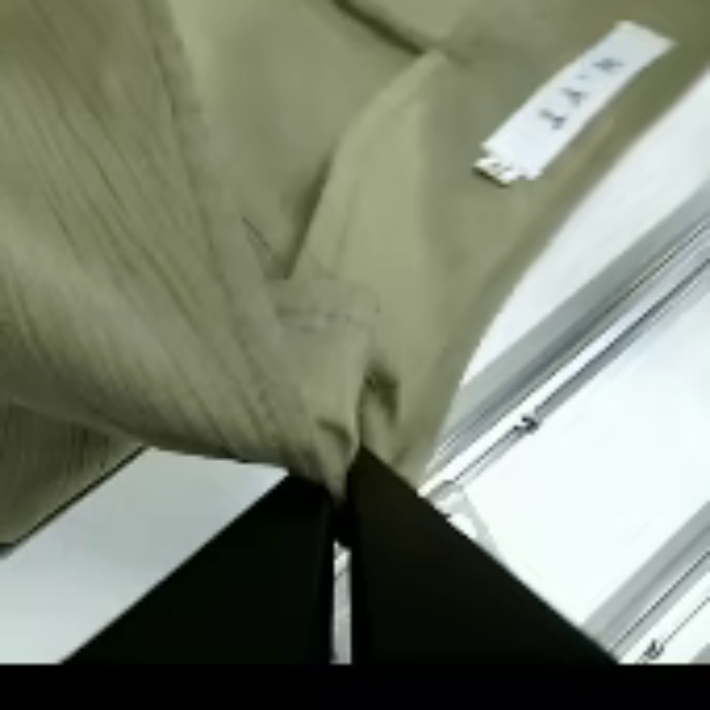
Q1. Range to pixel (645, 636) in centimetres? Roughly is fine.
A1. 42 centimetres.

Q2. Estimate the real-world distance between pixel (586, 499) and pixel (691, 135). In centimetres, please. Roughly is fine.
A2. 15 centimetres.

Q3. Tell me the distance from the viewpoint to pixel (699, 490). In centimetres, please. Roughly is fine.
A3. 43 centimetres.

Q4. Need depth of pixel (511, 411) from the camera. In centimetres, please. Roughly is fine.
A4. 39 centimetres.

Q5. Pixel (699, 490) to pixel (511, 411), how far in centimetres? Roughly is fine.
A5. 10 centimetres.

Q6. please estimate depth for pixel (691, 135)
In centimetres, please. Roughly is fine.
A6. 40 centimetres.

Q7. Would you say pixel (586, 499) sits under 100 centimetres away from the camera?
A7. Yes.

